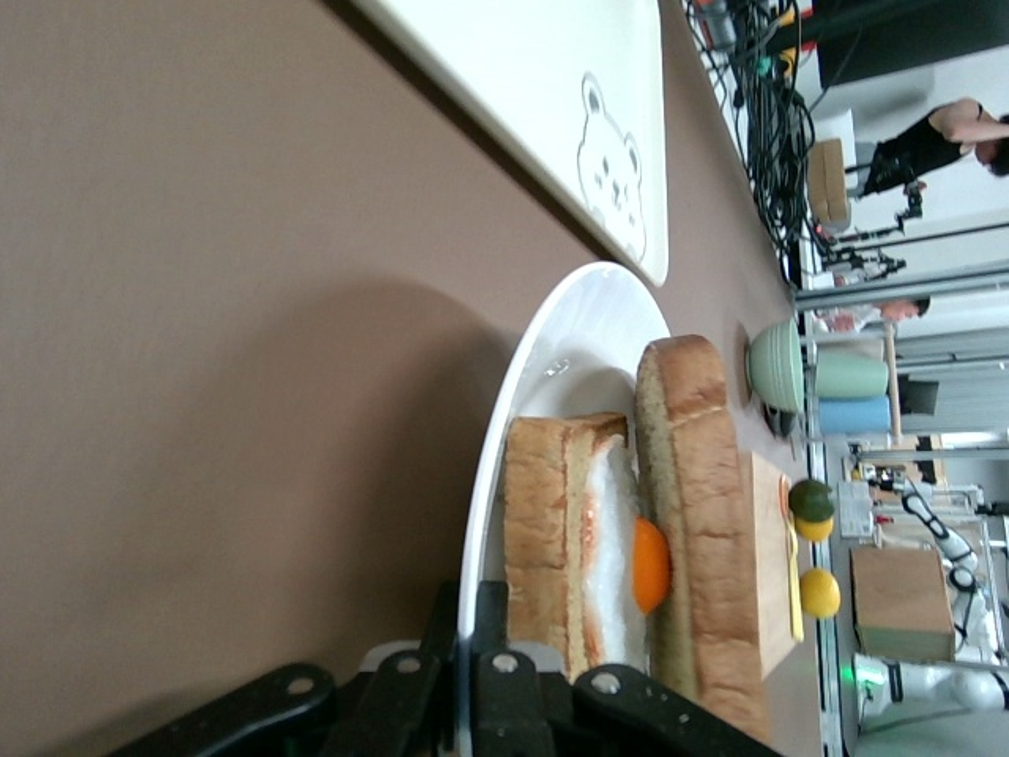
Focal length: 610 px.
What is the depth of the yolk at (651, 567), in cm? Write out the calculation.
Physical size ≈ 2.8 cm
Edge pixels: (651, 524), (651, 611)
Size in the image = 611 - 524 = 87 px
Depth = focal length * physical size / size in the image = 610 * 2.8 / 87 = 19.6 cm
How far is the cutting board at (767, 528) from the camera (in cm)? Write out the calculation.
Physical size ≈ 25.8 cm
Edge pixels: (759, 456), (782, 660)
Size in the image = sqrt((782 - 759)^2 + (660 - 456)^2) = 205 px
Depth = focal length * physical size / size in the image = 610 * 25.8 / 205 = 76.8 cm
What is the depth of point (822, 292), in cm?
133.8
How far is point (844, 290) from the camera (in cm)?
131.8
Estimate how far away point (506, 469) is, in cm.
16.7
